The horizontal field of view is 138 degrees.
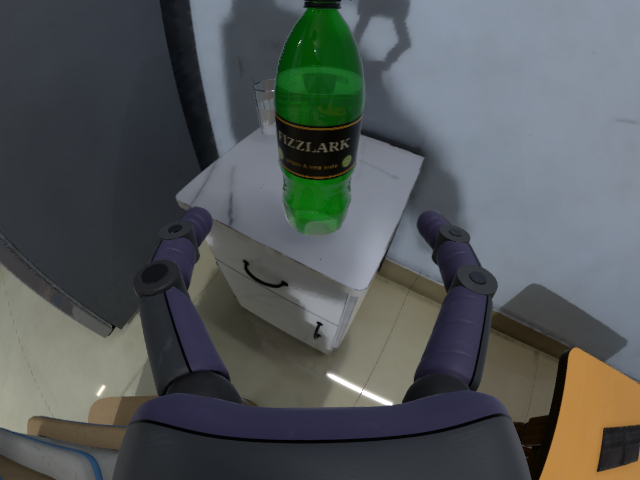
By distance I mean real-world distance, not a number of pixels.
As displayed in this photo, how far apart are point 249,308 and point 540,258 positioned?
0.86m

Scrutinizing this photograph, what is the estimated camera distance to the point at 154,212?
726 millimetres

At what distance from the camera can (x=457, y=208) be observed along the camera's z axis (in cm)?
59.1

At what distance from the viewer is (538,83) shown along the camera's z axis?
0.966 feet

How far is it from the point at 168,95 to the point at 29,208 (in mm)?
472

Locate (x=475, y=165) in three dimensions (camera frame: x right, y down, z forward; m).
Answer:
(0.334, -0.160, 0.488)

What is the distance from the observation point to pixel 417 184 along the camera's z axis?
1.997 feet

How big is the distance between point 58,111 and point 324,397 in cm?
100.9

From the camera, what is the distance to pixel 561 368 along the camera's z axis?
309mm

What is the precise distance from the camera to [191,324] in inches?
2.64

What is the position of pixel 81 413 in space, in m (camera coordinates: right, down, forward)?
(-0.868, 0.631, 0.531)

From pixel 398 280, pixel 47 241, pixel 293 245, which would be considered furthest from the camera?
pixel 398 280

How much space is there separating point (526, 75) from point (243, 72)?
2.194 ft

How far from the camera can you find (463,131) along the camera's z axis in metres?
0.45

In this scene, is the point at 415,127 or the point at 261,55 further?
the point at 261,55

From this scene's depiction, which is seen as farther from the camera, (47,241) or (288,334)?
(288,334)

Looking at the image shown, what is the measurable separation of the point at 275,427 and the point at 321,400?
78.6cm

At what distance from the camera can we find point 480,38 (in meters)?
0.30

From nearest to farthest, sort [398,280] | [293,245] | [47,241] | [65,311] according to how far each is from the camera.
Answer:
[293,245] < [47,241] < [65,311] < [398,280]

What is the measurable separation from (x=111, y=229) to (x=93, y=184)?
0.501 feet

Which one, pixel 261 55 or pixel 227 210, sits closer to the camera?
pixel 227 210

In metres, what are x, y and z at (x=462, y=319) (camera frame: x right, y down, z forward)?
(0.043, 0.024, 0.069)

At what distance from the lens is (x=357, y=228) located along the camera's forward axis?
1.309 ft
